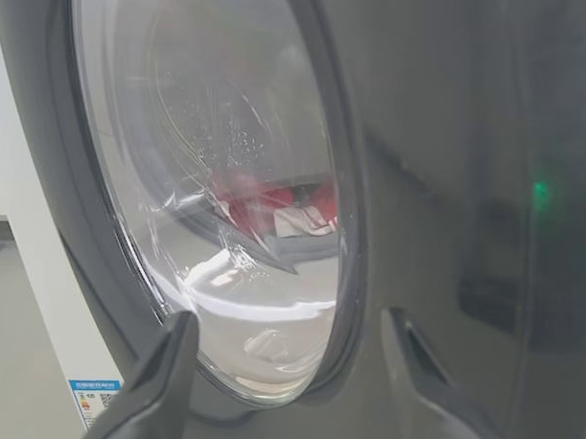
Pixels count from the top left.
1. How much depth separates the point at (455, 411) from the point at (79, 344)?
45.8 cm
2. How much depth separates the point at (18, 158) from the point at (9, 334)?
40.7 cm
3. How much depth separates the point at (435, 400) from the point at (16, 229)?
40.2 cm
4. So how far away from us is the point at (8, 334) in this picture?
85.0 cm
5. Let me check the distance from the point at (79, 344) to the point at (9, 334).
43.1 cm
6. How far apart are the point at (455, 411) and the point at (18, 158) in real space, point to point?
47.5 cm
